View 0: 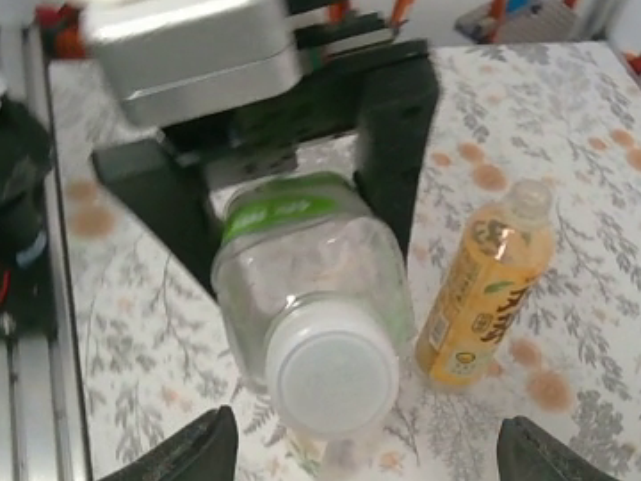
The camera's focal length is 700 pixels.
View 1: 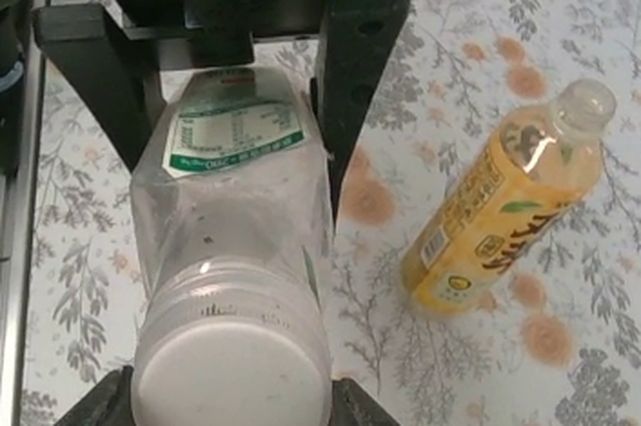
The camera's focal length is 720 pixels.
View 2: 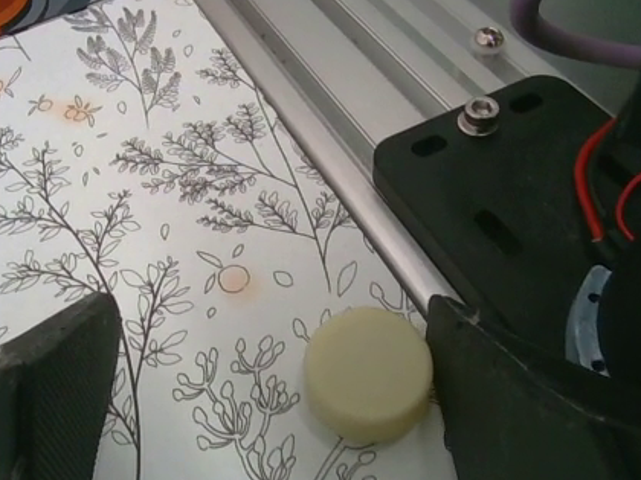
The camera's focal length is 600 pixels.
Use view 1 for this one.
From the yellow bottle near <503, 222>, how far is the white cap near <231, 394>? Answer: around 0.318 m
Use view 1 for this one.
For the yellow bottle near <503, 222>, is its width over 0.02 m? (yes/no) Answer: yes
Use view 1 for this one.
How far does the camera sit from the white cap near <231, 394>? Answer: around 0.135 m
